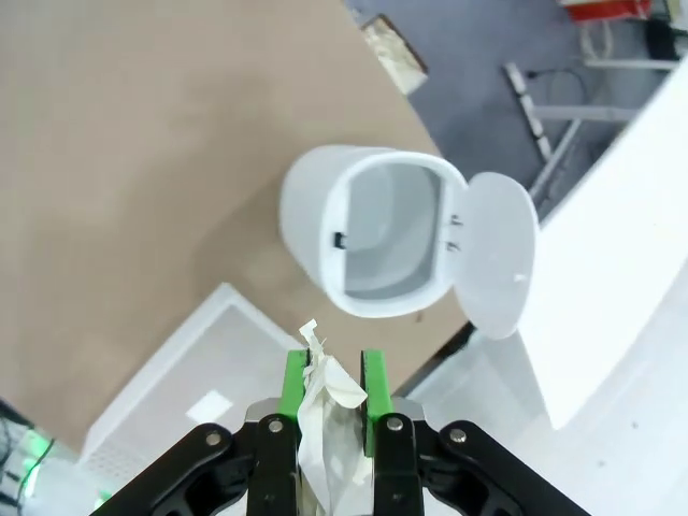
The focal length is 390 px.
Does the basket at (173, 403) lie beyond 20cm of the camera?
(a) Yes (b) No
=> a
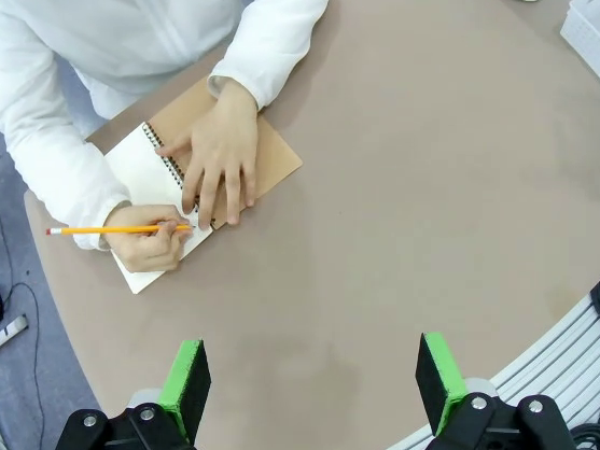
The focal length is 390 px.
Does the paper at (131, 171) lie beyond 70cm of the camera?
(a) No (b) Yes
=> a
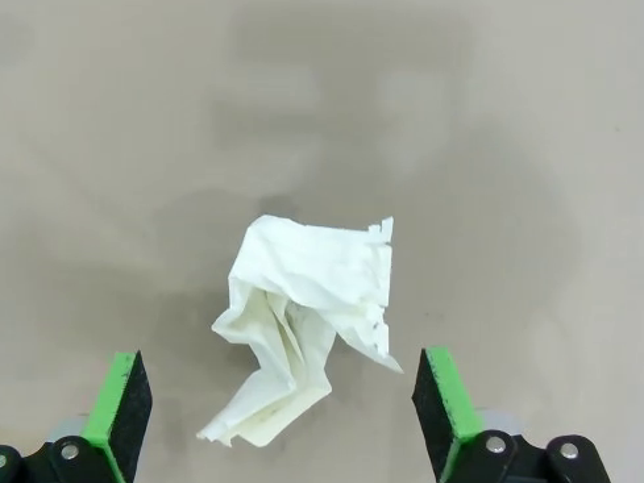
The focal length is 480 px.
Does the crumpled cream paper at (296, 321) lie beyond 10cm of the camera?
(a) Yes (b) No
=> a
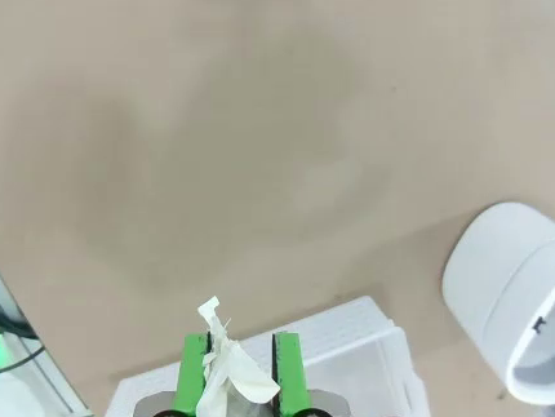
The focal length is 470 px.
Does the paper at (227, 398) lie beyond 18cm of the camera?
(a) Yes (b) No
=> b
